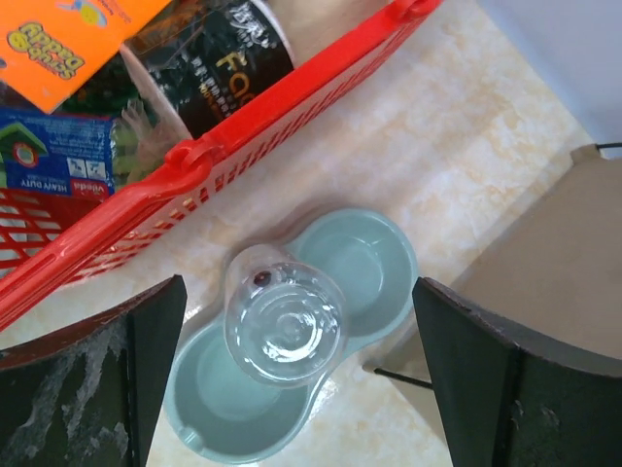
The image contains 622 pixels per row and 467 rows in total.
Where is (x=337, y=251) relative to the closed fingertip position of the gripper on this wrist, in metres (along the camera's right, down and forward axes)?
(0.033, -0.004, 0.273)

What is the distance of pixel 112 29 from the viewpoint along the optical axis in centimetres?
27.4

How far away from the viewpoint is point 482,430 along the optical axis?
9.6 cm

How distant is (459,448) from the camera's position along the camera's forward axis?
0.361 ft

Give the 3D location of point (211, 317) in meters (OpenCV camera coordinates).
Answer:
(-0.098, 0.079, 0.373)

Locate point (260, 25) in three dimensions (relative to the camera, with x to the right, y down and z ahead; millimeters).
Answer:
(-36, -154, 276)

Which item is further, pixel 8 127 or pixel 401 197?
pixel 401 197

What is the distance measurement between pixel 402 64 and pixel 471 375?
461 mm

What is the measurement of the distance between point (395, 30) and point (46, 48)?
0.233 m

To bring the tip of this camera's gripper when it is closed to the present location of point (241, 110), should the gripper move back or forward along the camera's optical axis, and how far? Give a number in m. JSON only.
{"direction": "forward", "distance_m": 0.042}

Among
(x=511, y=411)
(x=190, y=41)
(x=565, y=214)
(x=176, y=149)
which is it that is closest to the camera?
(x=511, y=411)

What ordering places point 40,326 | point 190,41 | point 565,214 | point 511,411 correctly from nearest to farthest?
point 511,411, point 190,41, point 40,326, point 565,214

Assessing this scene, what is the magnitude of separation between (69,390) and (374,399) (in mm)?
398

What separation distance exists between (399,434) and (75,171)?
1.353 feet

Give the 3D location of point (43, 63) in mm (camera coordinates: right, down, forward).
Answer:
(-185, -120, 261)

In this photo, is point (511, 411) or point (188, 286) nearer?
point (511, 411)

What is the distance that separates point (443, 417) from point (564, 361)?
5.8 cm

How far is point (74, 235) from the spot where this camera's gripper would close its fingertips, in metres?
0.101

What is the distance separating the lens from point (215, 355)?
39.0 cm

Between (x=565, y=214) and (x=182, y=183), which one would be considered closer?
(x=182, y=183)

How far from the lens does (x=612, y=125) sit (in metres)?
0.506

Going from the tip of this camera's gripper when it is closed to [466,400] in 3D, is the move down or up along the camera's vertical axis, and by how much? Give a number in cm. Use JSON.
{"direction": "down", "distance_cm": 2.5}

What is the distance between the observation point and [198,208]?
0.410 meters

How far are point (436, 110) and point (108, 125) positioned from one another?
1.243 ft

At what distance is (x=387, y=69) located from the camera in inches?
18.67

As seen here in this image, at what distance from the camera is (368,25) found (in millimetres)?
211

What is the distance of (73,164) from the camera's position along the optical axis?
282 mm
